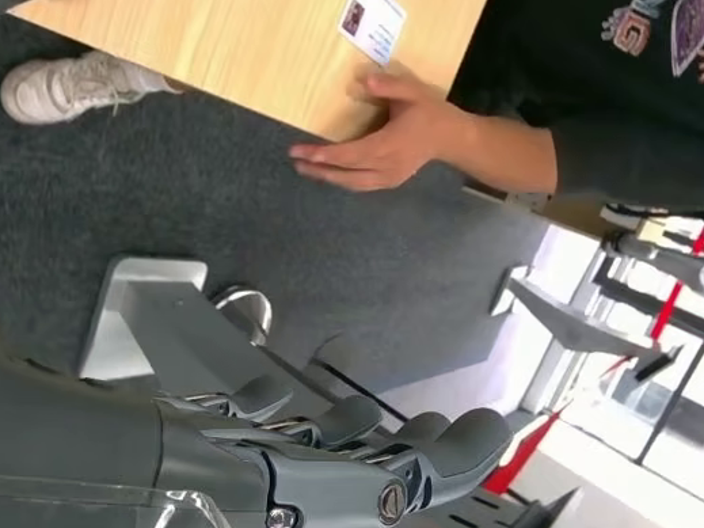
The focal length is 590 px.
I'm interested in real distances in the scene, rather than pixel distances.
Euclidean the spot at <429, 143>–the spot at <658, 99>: 38 cm.
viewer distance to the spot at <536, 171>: 71 cm.
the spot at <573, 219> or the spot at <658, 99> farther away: The spot at <573, 219>.
